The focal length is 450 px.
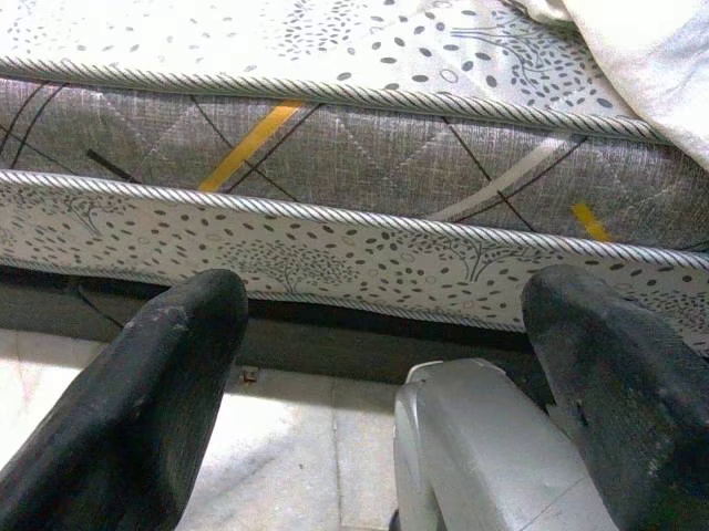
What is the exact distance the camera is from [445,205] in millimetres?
252

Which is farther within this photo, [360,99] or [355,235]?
[355,235]

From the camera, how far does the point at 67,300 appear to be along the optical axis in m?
0.469

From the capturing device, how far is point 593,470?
75mm

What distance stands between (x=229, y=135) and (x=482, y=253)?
0.541 feet

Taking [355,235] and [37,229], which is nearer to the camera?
[355,235]

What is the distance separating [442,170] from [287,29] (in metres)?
0.117

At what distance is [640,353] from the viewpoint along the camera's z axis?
0.208 ft

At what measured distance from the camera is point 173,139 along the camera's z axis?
25.1 cm

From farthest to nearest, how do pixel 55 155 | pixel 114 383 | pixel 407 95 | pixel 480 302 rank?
pixel 480 302, pixel 55 155, pixel 407 95, pixel 114 383

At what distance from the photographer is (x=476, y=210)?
251 mm

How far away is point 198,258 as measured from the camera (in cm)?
34.3

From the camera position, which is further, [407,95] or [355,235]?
[355,235]

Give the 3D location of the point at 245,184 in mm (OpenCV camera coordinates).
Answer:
(-67, -48, 265)

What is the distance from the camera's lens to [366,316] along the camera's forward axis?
0.396m

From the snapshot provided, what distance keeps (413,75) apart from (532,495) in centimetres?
19.5

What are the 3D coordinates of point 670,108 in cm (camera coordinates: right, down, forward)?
(14.8, -7.5, 21.3)

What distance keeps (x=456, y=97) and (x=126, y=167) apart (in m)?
0.194

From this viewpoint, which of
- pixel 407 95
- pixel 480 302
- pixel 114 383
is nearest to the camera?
pixel 114 383

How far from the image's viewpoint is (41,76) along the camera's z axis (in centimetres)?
24.5

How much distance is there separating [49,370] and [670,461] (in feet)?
2.295

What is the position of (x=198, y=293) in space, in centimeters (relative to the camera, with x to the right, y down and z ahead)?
(-2.8, 0.5, 7.8)

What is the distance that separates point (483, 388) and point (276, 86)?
0.623 feet
